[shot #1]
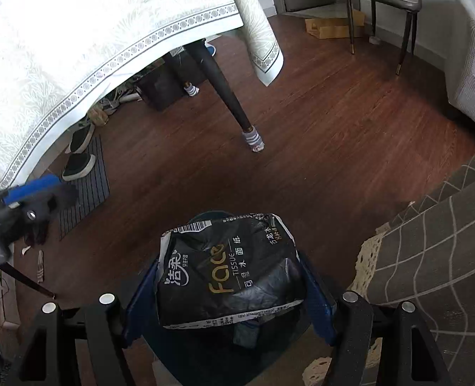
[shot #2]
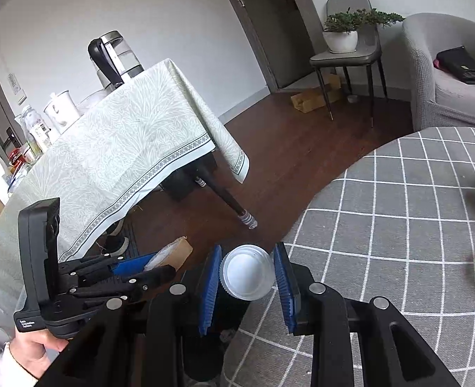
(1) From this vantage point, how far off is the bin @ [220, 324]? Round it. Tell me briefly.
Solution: Measured from the camera, the bin @ [220, 324] is 59 cm away.
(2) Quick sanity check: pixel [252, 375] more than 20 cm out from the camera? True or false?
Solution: false
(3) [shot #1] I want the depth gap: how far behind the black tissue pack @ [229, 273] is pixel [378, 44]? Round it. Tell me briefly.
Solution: From the camera, pixel [378, 44] is more distant than the black tissue pack @ [229, 273] by 87 cm.
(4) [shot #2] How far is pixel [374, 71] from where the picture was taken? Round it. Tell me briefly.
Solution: The z-distance from the camera to pixel [374, 71] is 112 cm.
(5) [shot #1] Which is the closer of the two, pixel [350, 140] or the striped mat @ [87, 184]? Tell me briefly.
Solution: Comparing pixel [350, 140] with the striped mat @ [87, 184], the nearer to the camera is pixel [350, 140].
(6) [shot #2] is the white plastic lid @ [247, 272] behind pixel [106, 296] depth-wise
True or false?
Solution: false
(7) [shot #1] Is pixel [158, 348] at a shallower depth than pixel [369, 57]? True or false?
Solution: true
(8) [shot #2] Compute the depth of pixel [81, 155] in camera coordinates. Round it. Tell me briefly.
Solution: Looking through the camera, pixel [81, 155] is about 42 cm away.
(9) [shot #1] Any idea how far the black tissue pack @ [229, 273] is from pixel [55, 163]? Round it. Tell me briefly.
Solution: The Euclidean distance from the black tissue pack @ [229, 273] to pixel [55, 163] measures 169 cm.
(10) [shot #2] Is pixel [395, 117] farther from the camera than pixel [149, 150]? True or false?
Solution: true
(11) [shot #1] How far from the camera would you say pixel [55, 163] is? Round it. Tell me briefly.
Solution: The distance between the lens and pixel [55, 163] is 115 cm.
